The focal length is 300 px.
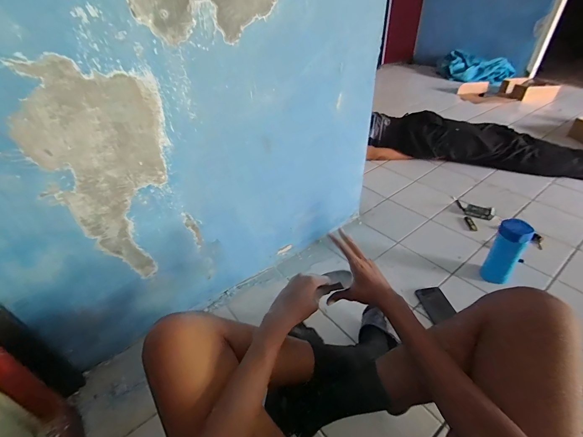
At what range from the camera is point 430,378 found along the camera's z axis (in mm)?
446

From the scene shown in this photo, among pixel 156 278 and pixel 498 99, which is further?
pixel 498 99

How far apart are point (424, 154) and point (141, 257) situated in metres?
1.399

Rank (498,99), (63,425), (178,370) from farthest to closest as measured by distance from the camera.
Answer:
1. (498,99)
2. (63,425)
3. (178,370)

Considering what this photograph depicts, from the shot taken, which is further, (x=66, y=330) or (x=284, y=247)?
(x=284, y=247)

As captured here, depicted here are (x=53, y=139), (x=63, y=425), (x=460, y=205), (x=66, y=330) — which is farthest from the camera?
(x=460, y=205)

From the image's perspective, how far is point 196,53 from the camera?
567mm

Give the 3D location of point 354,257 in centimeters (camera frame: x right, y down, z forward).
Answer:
(12.3, 7.7, 58.4)

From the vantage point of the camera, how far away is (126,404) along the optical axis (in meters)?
0.765

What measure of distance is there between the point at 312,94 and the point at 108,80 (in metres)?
0.481

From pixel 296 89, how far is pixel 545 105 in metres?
2.242

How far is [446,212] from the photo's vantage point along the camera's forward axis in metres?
1.203

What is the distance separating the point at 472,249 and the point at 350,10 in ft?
2.677

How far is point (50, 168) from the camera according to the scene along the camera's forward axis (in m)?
0.509

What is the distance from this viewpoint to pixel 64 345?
2.256ft

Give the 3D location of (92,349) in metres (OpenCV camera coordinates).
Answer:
(-0.493, 0.324, 0.741)

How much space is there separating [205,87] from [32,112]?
28.9cm

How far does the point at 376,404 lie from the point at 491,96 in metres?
2.602

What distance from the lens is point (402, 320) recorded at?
1.663 feet

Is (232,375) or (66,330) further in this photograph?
(66,330)

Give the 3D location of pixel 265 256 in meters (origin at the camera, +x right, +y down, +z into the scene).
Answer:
(-0.085, 0.126, 0.989)

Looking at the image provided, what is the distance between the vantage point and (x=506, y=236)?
81.1 cm

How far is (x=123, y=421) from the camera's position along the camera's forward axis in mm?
744
